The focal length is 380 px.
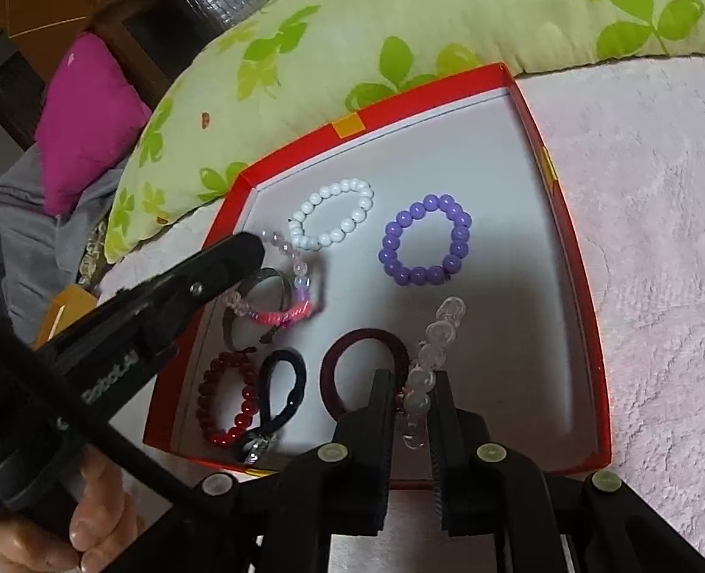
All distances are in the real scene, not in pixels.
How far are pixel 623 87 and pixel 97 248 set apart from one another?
0.785m

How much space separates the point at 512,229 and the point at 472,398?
3.48 inches

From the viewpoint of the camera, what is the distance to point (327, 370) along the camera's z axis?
189 millimetres

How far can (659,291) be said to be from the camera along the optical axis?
12.5 centimetres

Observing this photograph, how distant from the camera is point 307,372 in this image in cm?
19.9

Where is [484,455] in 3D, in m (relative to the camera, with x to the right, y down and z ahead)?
(0.029, 0.038, 0.074)

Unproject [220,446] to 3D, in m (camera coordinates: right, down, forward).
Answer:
(-0.082, 0.095, 0.202)

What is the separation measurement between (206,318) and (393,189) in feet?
0.574

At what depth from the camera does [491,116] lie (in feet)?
0.761

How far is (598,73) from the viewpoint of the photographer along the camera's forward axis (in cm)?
21.1

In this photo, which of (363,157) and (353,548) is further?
(363,157)

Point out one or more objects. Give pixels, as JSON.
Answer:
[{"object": "red tray", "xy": [575, 281]}, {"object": "clear pink bracelet", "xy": [436, 341]}, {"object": "purple bracelet", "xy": [427, 240]}, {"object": "metal bangle", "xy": [271, 281]}]

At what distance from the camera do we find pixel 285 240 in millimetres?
265

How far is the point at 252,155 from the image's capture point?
35.8 cm

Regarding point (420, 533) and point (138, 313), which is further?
point (420, 533)

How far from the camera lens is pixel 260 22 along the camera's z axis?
0.381 m

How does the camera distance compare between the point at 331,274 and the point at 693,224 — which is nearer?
the point at 693,224

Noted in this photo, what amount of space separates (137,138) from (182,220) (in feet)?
1.332
